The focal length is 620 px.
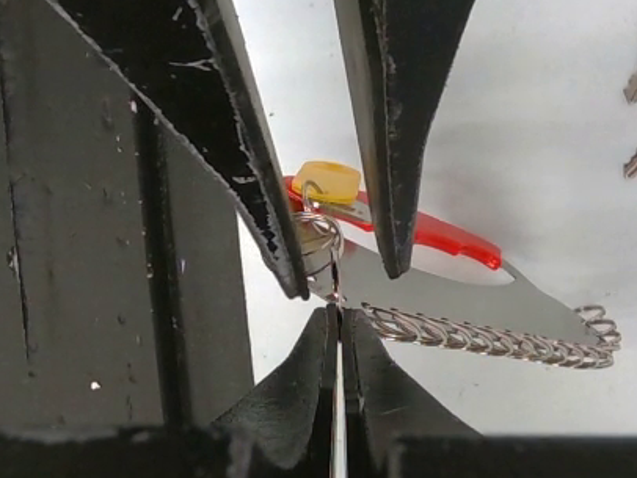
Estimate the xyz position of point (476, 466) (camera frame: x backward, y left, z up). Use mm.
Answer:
(-33, -9, -12)

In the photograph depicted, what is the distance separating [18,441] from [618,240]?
281mm

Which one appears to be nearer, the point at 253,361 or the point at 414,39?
the point at 414,39

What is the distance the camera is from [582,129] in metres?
0.273

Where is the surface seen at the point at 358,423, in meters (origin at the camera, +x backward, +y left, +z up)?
(-0.081, -0.005, -0.025)

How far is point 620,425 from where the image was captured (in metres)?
0.268

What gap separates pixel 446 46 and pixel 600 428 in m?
0.235

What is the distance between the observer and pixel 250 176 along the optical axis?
11.1cm

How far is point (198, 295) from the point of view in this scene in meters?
0.286

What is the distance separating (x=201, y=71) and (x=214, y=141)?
0.56 inches

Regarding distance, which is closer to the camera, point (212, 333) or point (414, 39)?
point (414, 39)

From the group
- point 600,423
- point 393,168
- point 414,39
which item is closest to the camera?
point 414,39

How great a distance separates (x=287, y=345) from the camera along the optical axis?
0.926 feet

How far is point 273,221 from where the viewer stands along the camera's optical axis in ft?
0.396

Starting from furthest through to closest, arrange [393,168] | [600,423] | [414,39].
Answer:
[600,423], [393,168], [414,39]

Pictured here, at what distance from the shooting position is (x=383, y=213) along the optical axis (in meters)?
0.125

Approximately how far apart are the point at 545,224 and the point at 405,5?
0.208 m

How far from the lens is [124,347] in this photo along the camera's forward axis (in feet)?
0.930

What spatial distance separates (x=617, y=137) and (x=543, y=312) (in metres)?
0.094

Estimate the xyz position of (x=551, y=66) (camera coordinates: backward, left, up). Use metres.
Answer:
(-0.275, -0.106, 0.078)

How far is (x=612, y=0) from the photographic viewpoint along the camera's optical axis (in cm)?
27.3

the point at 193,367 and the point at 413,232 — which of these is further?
the point at 193,367

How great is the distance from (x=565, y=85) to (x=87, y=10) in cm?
24.4
